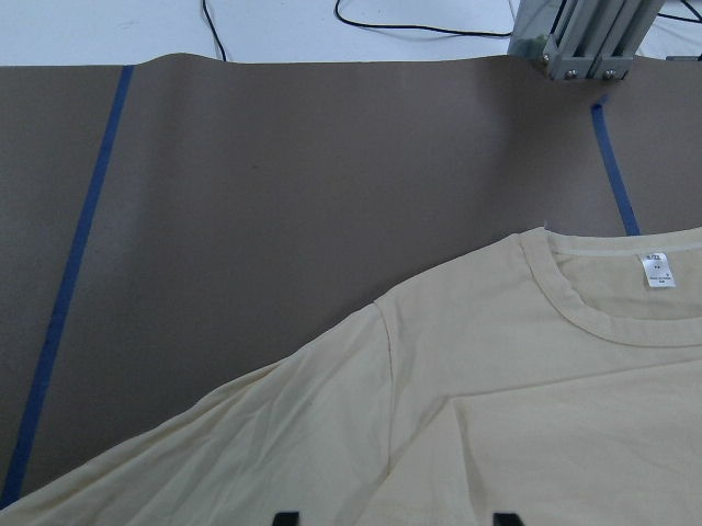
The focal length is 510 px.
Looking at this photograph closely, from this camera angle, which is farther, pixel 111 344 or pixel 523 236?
pixel 523 236

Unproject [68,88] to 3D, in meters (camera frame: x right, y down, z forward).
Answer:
(-0.245, -0.149, 0.436)

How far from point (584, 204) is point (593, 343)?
11.1 centimetres

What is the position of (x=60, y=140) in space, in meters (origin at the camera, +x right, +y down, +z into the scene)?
(-0.234, -0.097, 0.407)

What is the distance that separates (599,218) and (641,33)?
0.157 meters

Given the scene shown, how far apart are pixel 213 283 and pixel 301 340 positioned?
0.242 feet

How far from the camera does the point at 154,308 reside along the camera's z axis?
1.103ft

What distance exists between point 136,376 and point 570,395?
0.267 meters

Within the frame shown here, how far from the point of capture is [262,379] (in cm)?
31.2

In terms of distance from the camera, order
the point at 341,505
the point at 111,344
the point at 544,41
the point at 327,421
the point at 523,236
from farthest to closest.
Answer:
the point at 544,41, the point at 523,236, the point at 111,344, the point at 327,421, the point at 341,505

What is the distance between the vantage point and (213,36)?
0.626 meters

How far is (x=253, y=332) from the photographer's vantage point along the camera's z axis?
1.078 feet

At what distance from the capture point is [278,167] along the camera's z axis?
1.294 feet

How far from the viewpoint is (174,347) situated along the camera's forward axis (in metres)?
0.323

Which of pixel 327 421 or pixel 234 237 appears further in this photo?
pixel 234 237

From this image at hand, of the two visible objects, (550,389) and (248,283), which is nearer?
(550,389)

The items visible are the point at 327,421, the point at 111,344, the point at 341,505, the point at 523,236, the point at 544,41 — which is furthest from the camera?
the point at 544,41

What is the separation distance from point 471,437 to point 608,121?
11.30 inches

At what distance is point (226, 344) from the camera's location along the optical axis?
0.324m

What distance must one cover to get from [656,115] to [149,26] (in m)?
0.576

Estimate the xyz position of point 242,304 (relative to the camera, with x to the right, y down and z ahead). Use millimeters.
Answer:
(-73, 29, 338)

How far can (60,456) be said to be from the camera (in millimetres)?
292

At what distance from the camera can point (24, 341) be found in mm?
325
